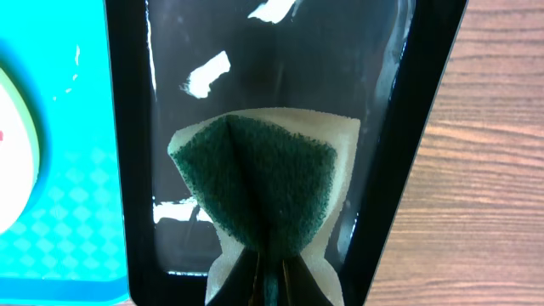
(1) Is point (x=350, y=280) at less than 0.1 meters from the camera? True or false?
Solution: False.
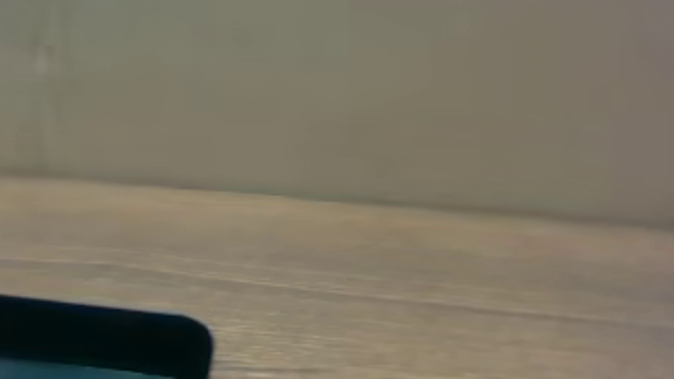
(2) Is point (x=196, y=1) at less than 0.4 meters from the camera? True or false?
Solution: False.
